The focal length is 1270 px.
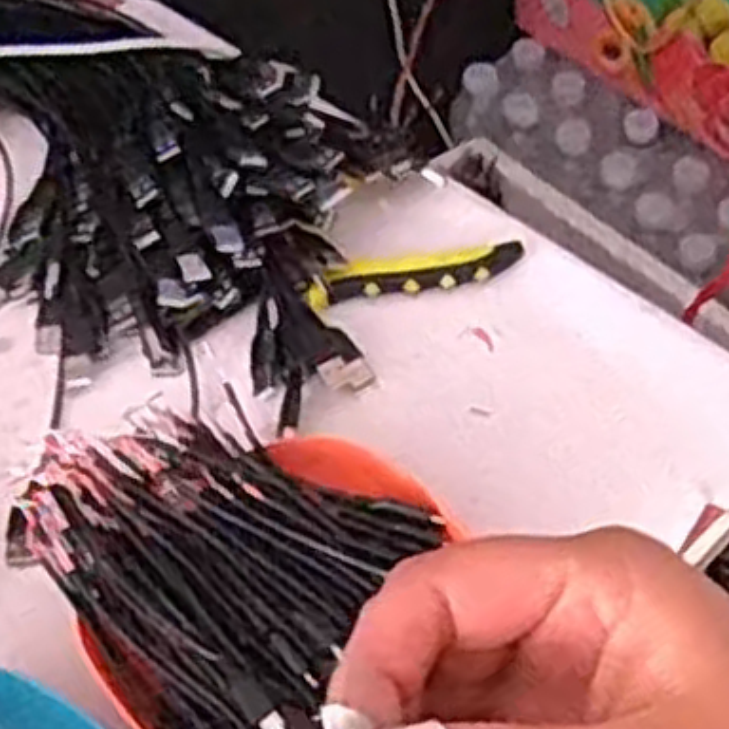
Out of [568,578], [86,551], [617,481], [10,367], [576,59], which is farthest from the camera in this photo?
[576,59]

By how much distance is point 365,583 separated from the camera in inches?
18.67

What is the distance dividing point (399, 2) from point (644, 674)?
0.936 m

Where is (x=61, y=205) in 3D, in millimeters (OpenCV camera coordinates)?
(-140, -73, 642)

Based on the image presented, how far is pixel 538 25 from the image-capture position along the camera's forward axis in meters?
1.192

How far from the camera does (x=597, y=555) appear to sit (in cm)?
25.3

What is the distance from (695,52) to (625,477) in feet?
2.090

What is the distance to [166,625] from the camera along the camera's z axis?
18.12 inches

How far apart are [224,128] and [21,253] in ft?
0.377

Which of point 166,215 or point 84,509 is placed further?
point 166,215

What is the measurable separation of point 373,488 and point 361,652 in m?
0.259

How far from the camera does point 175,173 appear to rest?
626 mm

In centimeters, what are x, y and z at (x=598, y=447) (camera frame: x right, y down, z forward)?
(10.3, 3.6, 54.9)

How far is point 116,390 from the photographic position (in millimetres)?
589

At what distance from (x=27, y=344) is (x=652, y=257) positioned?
584 mm

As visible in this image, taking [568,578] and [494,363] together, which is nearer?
[568,578]

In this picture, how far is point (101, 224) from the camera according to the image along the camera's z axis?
0.627 metres

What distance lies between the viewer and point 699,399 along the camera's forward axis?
0.554 m

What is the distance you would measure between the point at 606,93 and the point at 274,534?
782 millimetres

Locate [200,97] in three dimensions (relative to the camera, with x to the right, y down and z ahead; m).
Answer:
(-0.078, -0.129, 0.662)

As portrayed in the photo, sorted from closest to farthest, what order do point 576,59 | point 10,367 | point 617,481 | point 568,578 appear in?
point 568,578 → point 617,481 → point 10,367 → point 576,59

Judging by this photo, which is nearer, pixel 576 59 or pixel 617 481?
pixel 617 481

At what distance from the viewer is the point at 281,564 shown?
0.476 meters
